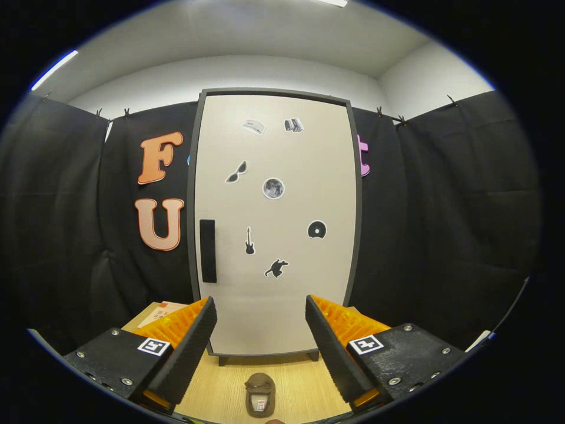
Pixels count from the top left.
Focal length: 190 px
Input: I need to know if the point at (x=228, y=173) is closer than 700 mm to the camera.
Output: yep
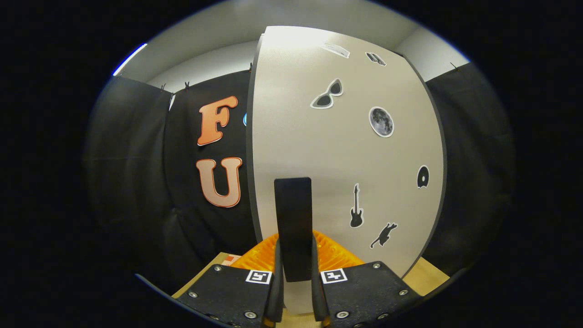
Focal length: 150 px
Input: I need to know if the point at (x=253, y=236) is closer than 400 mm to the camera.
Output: nope
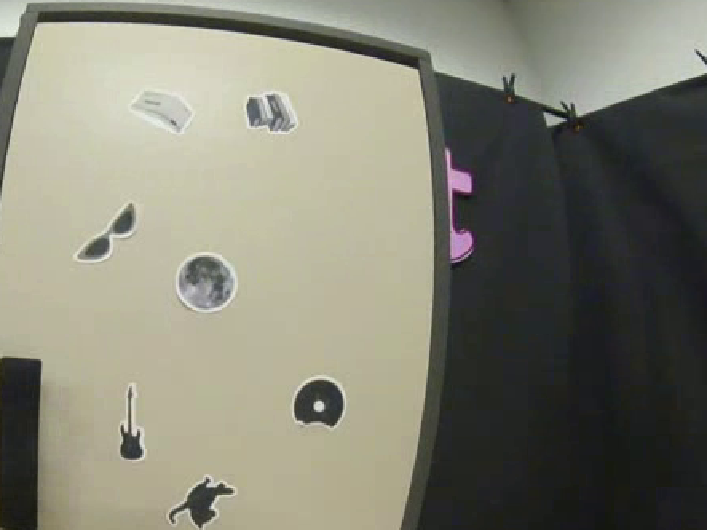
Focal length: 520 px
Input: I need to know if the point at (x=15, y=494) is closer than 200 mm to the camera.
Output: nope
